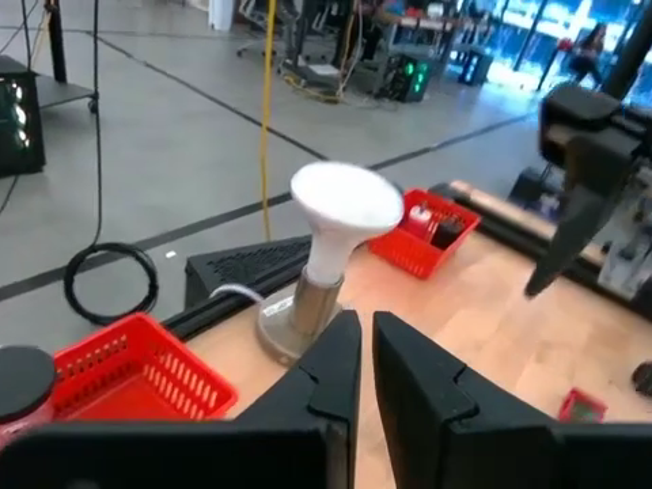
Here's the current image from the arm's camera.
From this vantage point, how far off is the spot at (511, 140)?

467.5 centimetres

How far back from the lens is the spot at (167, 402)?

33.9 centimetres

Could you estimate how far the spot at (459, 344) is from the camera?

48.6 centimetres

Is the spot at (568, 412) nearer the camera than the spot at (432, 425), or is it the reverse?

The spot at (432, 425)

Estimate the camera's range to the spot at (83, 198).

207.6 centimetres

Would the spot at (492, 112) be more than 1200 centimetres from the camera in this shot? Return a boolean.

False

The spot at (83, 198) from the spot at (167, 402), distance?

204.7 centimetres

